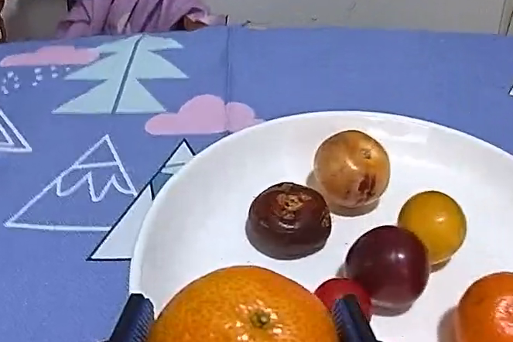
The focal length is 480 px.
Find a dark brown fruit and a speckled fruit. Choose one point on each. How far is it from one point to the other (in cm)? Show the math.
Dark brown fruit: pixel (289, 220), depth ≈ 23.0 cm
Speckled fruit: pixel (351, 169), depth ≈ 24.7 cm
Offset in the image plane ≈ 4.3 cm
Depth offset = 24.7 - 23.0 = 1.7 cm
Straight-line distance = √(offset in the image plane² + depth offset²) = √(4.3² + 1.7²) = 4.6 cm
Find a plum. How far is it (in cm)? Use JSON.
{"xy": [388, 266], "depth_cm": 19.7}
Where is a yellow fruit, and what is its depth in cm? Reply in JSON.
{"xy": [432, 226], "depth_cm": 21.8}
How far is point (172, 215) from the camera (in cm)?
22.4
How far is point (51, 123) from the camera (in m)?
0.330
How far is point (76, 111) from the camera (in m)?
0.342
